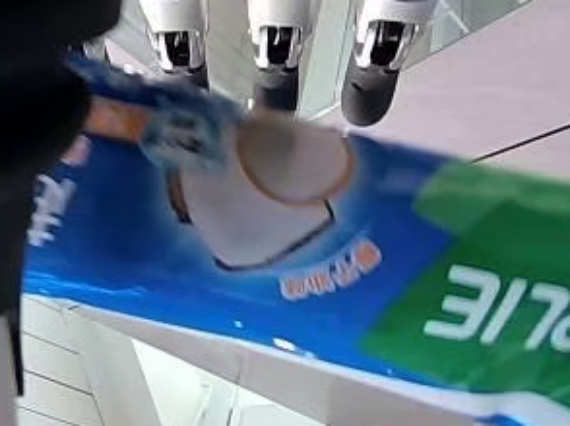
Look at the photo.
Estimate how far from the lens the point at (156,260) is. [cm]
13.0 centimeters

How much larger is the depth of the point at (446,231) than that of the point at (43,90), in cm?
7.2 centimeters

Can you tell me which is farther away, the point at (200,76) or the point at (514,229)?
the point at (200,76)

How far are the point at (514,229) and the point at (156,260) from each other, in cm?
7.8 centimeters

